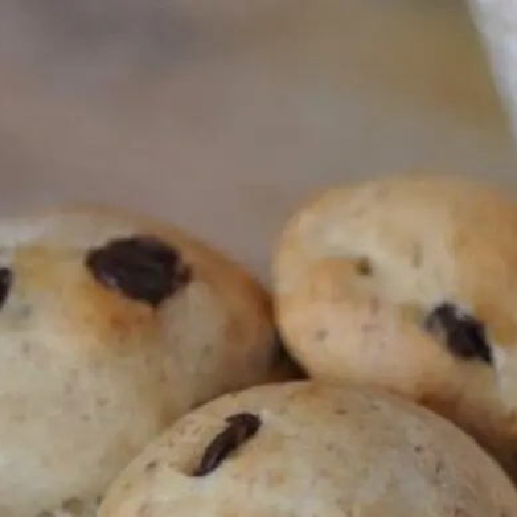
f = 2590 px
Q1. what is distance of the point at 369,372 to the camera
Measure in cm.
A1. 28.1 centimetres.

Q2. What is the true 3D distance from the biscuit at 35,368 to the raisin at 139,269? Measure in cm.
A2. 1.7 centimetres.

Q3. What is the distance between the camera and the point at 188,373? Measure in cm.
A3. 28.5 centimetres.

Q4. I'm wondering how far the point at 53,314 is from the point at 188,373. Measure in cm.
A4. 1.6 centimetres.

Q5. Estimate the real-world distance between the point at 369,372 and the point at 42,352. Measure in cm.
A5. 3.5 centimetres.

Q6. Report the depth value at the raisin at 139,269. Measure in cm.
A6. 28.6 centimetres.

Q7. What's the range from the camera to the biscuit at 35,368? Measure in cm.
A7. 27.8 centimetres.

